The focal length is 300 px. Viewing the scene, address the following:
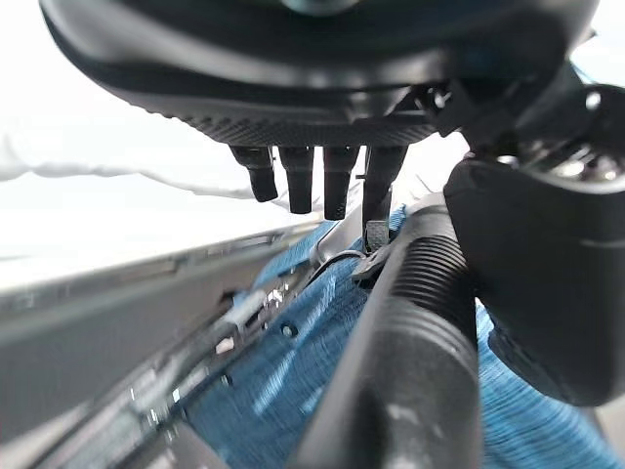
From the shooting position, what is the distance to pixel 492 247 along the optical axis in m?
0.068

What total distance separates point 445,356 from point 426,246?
0.119 ft

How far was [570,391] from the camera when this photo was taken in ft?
0.257

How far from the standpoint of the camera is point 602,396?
0.077 meters

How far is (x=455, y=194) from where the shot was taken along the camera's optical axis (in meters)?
0.071

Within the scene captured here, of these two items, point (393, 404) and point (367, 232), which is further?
point (367, 232)

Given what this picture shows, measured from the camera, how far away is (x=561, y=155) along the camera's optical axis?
54 millimetres

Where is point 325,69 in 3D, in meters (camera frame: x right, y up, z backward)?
(0.000, 0.030, -0.050)

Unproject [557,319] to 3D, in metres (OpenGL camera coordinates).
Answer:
(0.051, -0.016, -0.065)

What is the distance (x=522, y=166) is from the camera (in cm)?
5.5

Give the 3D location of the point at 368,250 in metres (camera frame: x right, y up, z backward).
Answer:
(0.024, -0.003, -0.167)

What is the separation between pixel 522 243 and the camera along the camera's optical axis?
61 millimetres

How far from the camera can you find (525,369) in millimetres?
84

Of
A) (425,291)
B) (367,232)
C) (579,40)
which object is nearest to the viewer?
(579,40)

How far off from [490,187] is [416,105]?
0.89 inches

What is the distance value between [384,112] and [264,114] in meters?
0.025

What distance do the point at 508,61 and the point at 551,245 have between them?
0.034 metres

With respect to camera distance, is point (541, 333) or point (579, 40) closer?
point (579, 40)

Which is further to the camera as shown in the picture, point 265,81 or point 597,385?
point 597,385

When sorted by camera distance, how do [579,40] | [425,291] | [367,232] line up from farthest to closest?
[367,232] > [425,291] > [579,40]

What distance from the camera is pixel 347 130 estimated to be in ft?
0.235

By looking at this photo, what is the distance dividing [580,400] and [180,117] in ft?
0.399
